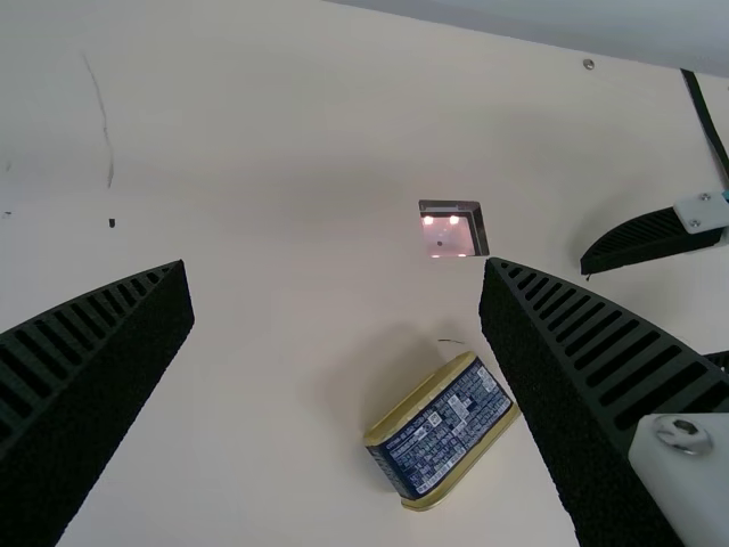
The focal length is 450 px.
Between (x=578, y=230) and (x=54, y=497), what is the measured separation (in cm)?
45.7

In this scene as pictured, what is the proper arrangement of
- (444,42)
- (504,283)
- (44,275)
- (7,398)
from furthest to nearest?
(444,42)
(44,275)
(504,283)
(7,398)

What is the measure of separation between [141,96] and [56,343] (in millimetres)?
295

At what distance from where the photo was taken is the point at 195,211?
313 mm

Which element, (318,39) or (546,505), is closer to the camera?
(546,505)

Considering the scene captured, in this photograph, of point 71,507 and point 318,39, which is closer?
point 71,507

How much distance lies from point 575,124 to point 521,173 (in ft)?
0.37

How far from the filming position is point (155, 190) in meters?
0.31

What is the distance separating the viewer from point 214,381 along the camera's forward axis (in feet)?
0.94

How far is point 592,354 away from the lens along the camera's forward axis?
0.08m

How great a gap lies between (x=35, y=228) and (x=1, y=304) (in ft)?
0.16

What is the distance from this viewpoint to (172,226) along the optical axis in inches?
12.00

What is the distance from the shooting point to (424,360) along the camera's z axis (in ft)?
1.12

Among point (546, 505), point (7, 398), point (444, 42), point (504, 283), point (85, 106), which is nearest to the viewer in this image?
point (7, 398)

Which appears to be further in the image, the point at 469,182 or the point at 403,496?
the point at 469,182

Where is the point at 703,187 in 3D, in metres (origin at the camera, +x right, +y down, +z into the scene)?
(0.410, -0.096, 0.532)

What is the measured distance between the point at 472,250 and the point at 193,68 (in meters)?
0.27

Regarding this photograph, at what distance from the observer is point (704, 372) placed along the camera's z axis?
74mm

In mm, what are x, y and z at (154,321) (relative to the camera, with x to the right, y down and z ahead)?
(-50, 13, 105)

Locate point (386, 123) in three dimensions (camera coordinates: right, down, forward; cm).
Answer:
(1.9, -12.6, 39.2)

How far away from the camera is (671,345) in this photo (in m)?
0.08

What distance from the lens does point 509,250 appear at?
1.318 ft
